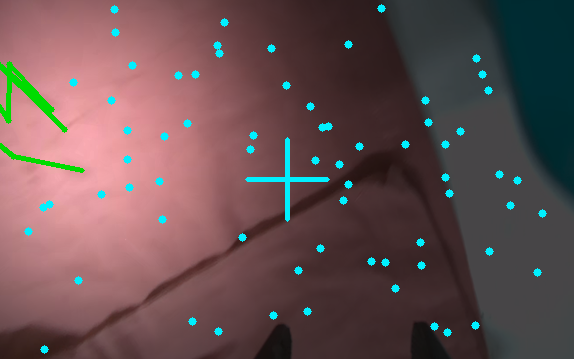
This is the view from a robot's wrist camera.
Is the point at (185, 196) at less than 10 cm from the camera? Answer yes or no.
no
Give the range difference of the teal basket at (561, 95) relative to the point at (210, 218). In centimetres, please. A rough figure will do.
-15 cm
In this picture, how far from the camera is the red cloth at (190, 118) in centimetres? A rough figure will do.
18 cm
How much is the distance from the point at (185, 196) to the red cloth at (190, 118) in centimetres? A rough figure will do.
4 cm
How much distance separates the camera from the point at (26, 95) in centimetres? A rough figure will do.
20 cm
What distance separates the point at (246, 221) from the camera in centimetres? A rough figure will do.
18 cm
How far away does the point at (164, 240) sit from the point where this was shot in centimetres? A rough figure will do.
20 cm
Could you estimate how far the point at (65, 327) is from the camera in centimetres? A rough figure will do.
24 cm
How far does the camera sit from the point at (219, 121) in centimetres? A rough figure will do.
17 cm
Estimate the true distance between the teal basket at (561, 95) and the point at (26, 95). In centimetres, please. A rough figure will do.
25 cm
